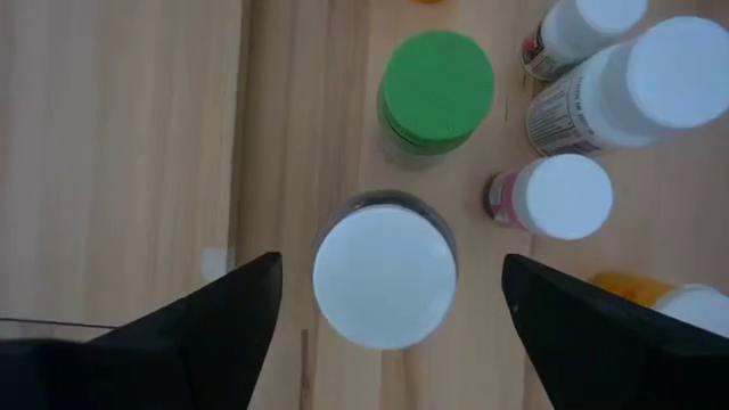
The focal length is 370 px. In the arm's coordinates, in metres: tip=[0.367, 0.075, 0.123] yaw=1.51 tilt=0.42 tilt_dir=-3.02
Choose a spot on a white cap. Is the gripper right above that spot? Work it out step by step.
White cap: pixel (385, 260)
Going straight down, the gripper lands at: (400, 268)
Error right in the picture ≈ -0.005 m
Error up in the picture ≈ 0.004 m
Picture right, in the arm's axes = (cos(yaw), sin(yaw)) = (cos(1.51), sin(1.51)) = (0.061, 0.998)
Picture up, in the arm's axes = (-sin(yaw), cos(yaw)) = (-0.998, 0.061)
Move = error right × picture right + error up × picture up = -0.005 × (0.061, 0.998) + 0.004 × (-0.998, 0.061) = (-0.004, -0.005) m
New position = tip + move = (0.367, 0.075) + (-0.004, -0.005) = (0.363, 0.070) m
Distance to move = √((-0.004)² + (-0.005)²) = 0.006 m
Lined up (within 0.02 m)? 0.006 < 0.02, so yes
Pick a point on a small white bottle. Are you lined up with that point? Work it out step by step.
Small white bottle: pixel (646, 91)
Going straight down, the gripper lands at: (400, 268)
Error right in the picture ≈ 0.095 m
Error up in the picture ≈ 0.066 m
Picture right, in the arm's axes = (cos(yaw), sin(yaw)) = (cos(1.51), sin(1.51)) = (0.061, 0.998)
Picture up, in the arm's axes = (-sin(yaw), cos(yaw)) = (-0.998, 0.061)
Move = error right × picture right + error up × picture up = 0.095 × (0.061, 0.998) + 0.066 × (-0.998, 0.061) = (-0.060, 0.099) m
New position = tip + move = (0.367, 0.075) + (-0.060, 0.099) = (0.307, 0.174) m
Distance to move = √((-0.060)² + 0.099²) = 0.116 m
Lined up (within 0.02 m)? 0.116 ≥ 0.02, so no
